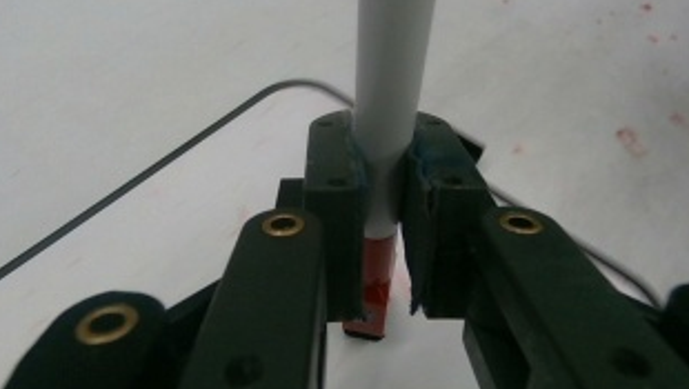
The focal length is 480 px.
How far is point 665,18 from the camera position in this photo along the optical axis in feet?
0.773

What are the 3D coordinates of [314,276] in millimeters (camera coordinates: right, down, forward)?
(-4, 11, 63)

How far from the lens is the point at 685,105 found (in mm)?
199

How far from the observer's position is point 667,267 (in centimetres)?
15.3

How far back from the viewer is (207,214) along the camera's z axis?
0.508 ft

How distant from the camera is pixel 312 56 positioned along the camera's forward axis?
0.209 meters

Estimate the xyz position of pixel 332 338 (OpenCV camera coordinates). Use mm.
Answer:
(-3, 39, 132)

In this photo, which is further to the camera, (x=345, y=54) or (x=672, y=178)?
(x=345, y=54)

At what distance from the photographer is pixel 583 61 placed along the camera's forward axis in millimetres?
214

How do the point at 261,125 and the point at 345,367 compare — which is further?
the point at 261,125

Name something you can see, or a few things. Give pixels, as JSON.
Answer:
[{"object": "white-barrelled marker", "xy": [392, 61]}]

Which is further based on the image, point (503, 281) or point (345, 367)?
point (345, 367)

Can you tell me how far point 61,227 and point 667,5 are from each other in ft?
0.958

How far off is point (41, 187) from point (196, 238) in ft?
0.199

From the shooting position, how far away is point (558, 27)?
22.8cm

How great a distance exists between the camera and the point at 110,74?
19.7 cm

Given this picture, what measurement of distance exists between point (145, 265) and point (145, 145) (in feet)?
0.171
